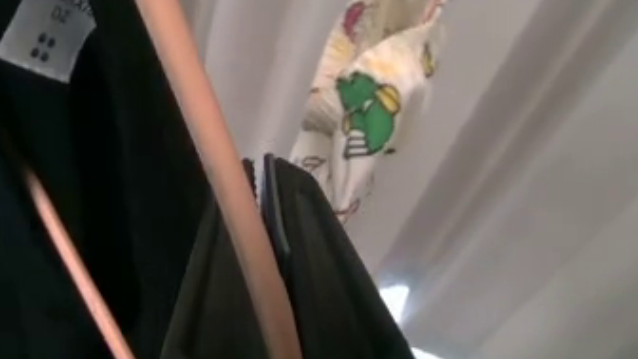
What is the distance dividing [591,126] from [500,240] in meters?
0.277

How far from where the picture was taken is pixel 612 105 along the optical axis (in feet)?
2.747

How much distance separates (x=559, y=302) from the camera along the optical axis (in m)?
1.086

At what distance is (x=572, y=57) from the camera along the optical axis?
0.833m

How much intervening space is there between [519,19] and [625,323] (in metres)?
0.514

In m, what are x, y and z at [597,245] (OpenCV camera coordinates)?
(0.399, 0.098, 0.977)

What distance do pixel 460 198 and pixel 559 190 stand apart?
170 mm

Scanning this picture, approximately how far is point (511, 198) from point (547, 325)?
26.2 cm

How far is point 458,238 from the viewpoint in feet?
3.749

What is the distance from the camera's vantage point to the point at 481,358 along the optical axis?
1282 millimetres

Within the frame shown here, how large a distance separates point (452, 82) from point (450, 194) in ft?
0.728

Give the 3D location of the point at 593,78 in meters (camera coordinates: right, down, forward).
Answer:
(0.333, -0.124, 0.833)

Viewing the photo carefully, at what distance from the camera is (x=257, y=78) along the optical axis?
1.203 meters

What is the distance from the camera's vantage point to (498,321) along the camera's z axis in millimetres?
1204

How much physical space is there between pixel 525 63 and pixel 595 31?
96 mm

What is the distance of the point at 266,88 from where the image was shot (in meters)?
1.213

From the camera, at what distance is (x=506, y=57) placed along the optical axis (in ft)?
2.892

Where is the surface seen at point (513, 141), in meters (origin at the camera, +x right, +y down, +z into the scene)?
(0.276, -0.054, 0.958)
